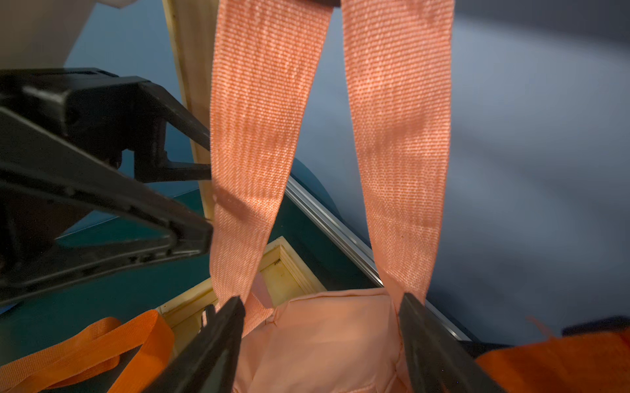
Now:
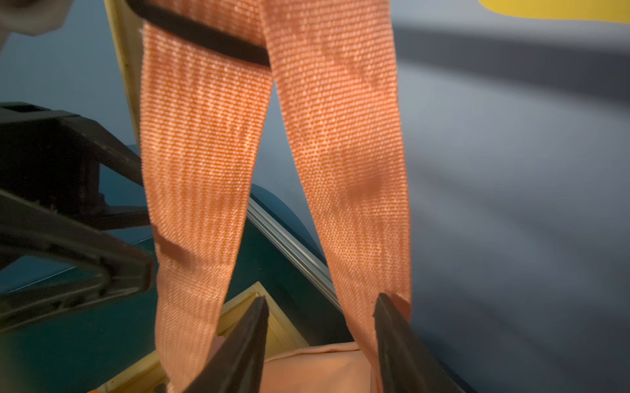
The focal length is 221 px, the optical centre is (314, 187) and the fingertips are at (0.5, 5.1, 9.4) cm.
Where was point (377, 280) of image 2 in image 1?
[410, 215]
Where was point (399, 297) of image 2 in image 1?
[429, 231]
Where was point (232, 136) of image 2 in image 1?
[289, 76]
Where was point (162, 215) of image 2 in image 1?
[225, 150]
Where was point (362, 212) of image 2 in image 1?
[404, 150]
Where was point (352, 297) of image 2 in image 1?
[383, 233]
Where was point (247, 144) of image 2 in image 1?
[301, 85]
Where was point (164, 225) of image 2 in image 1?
[225, 159]
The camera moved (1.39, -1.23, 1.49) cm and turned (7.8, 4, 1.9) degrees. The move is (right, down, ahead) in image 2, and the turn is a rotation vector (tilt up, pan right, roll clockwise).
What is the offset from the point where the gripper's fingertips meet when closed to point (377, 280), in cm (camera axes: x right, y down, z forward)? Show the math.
Same point in image 1: (410, 215)
Lens distortion: small, but non-square pixels can throw off triangulation
Depth ≈ 9.5 cm
Right of the camera ≈ 2.7 cm
Down from the camera ≈ 3.8 cm
From the fingertips = (right, down, depth) − fingertips = (2.7, 3.8, 9.5) − (0.5, 5.1, 9.4) = (2.2, -1.3, 0.1) cm
Would closing now pinch that exact spot? maybe
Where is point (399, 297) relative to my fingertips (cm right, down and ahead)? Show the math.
Same point in image 1: (429, 231)
Lens distortion: small, but non-square pixels can throw off triangulation
Depth ≈ 9.3 cm
Right of the camera ≈ 3.6 cm
Down from the camera ≈ 4.3 cm
From the fingertips = (right, down, depth) − fingertips = (3.6, 4.3, 9.3) − (0.5, 5.1, 9.4) = (3.1, -0.8, -0.1) cm
Would closing now pinch that exact spot? maybe
